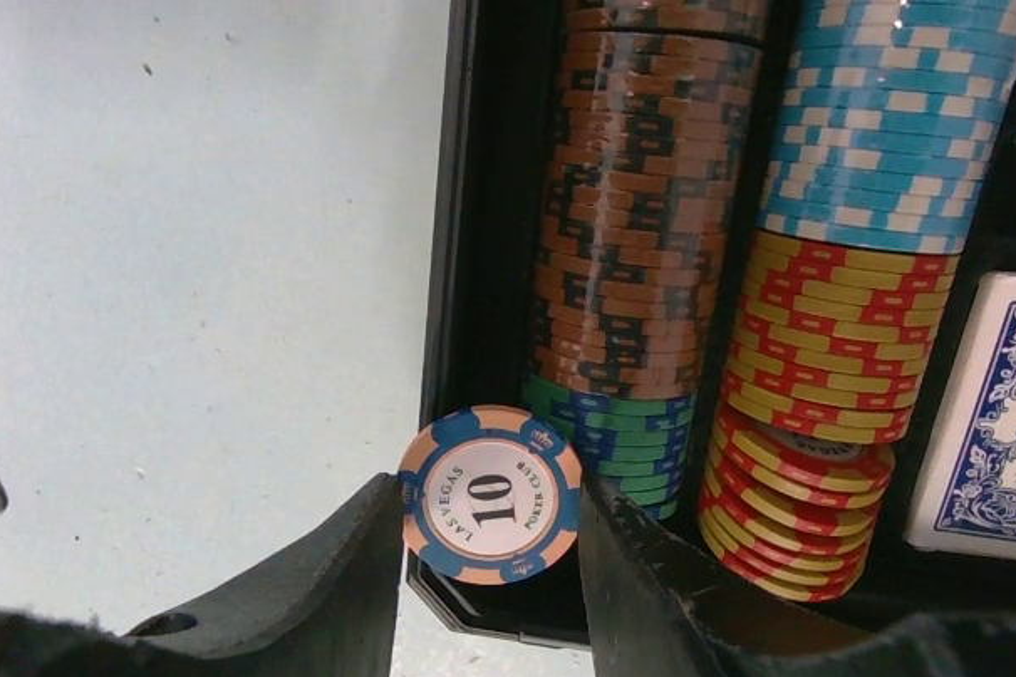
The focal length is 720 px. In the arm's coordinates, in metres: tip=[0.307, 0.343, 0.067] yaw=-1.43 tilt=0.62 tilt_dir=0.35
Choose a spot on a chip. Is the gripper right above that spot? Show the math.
Chip: at (488, 470)
Where the gripper would land: (489, 488)
Offset right in the image: about 0.000 m
Offset up in the image: about 0.005 m
Image right, in the arm's axes = (cos(yaw), sin(yaw)) = (cos(-1.43), sin(-1.43)) = (0.140, -0.990)
Image up, in the arm's axes = (-sin(yaw), cos(yaw)) = (0.990, 0.140)
Move = offset right * image right + offset up * image up = 0.000 * (0.140, -0.990) + 0.005 * (0.990, 0.140) = (0.005, 0.001) m
Goal = tip + move = (0.307, 0.343) + (0.005, 0.001) = (0.312, 0.344) m
Distance to move = sqrt(0.005^2 + 0.001^2) = 0.005 m
Lined up (within 0.02 m)? 0.005 < 0.02, so yes
